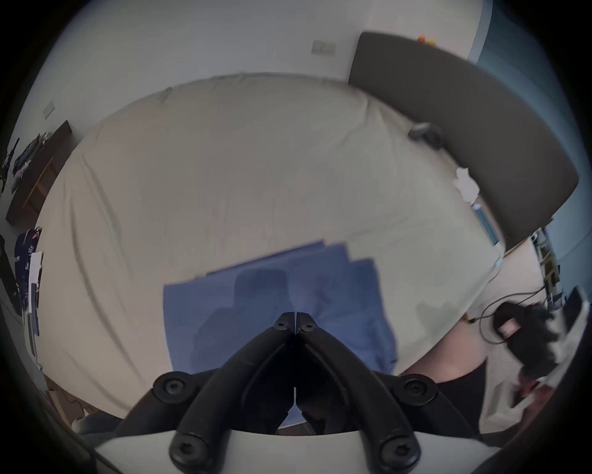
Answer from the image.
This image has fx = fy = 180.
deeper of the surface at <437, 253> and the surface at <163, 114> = the surface at <163, 114>
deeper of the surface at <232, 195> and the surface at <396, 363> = the surface at <232, 195>
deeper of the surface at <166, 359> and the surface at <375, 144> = the surface at <375, 144>
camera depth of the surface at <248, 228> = 9.5 inches
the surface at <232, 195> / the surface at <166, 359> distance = 10.2 inches
